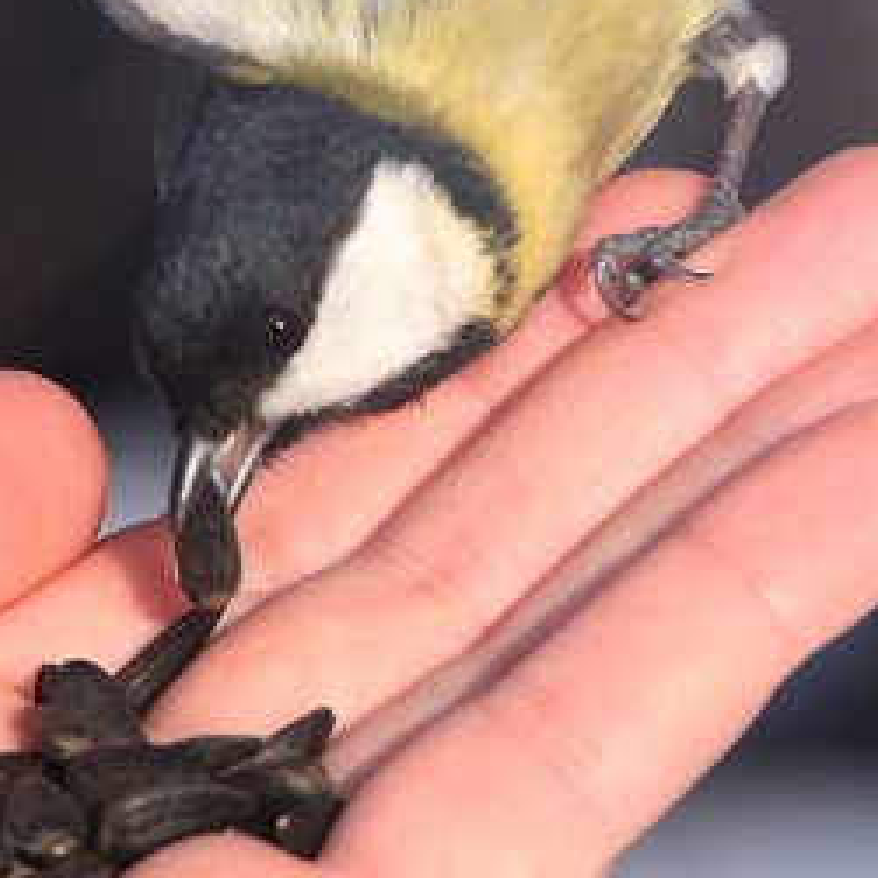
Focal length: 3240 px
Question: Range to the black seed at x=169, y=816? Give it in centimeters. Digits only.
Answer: 22.6

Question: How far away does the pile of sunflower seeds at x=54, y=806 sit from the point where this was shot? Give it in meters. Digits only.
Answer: 0.228

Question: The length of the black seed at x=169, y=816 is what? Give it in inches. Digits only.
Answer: 0.4

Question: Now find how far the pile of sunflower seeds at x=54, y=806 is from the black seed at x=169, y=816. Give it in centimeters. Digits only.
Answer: 0.8

